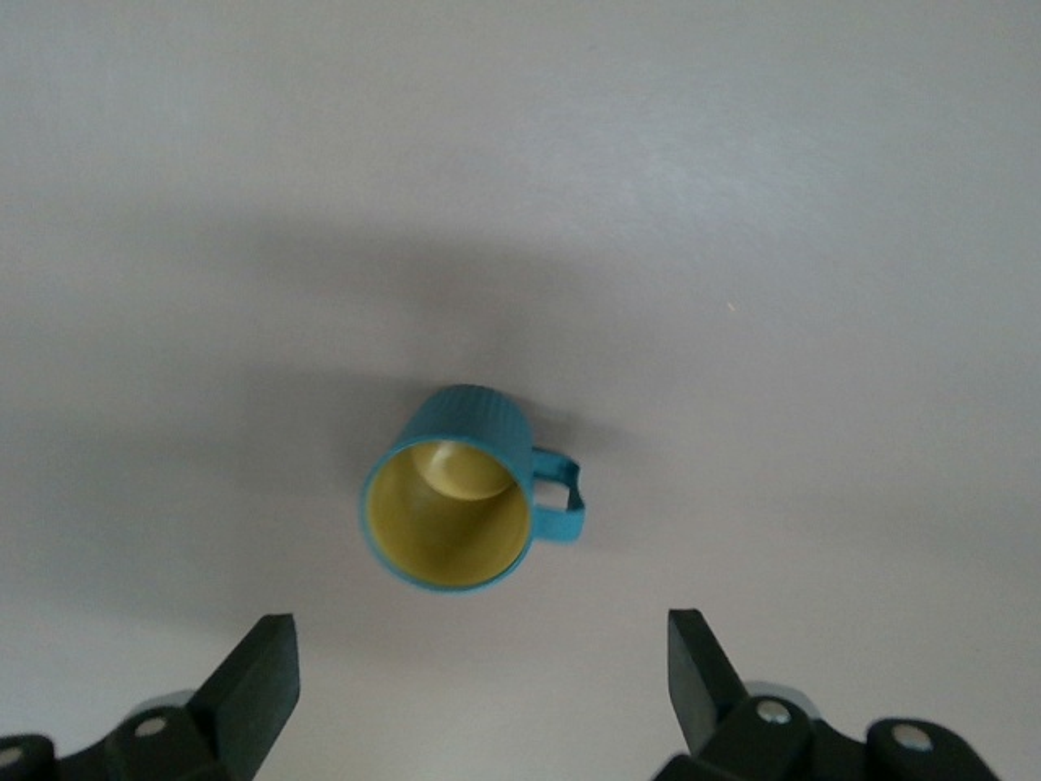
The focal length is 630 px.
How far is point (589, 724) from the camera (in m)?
0.431
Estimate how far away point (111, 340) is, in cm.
37.3
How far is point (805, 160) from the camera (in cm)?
32.3
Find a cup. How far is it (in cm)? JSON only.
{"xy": [452, 519], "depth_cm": 36.6}
